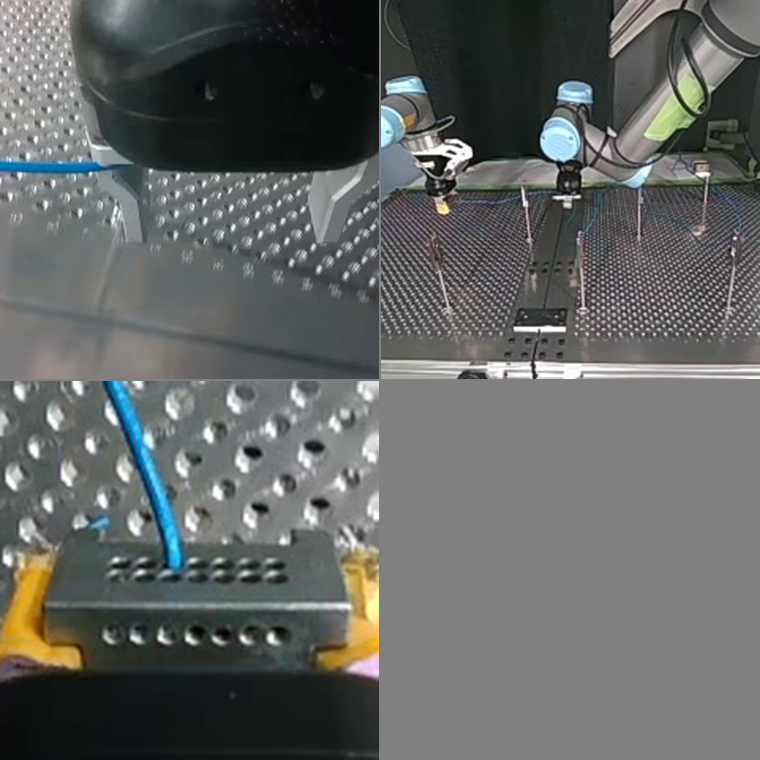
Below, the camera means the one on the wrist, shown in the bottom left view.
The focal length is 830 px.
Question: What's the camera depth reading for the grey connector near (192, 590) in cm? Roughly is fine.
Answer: 12 centimetres.

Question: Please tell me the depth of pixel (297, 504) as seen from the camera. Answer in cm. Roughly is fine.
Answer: 27 centimetres.

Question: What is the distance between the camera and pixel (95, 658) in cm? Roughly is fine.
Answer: 12 centimetres.

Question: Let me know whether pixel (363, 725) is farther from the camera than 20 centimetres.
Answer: No.

